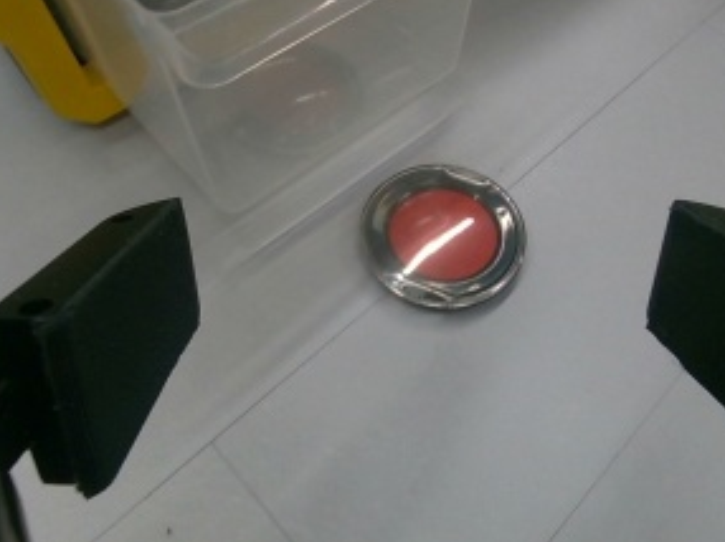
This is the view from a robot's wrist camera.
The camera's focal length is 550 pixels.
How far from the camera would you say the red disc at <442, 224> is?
about 21.0 centimetres
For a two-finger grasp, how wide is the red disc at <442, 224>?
about 4.1 centimetres
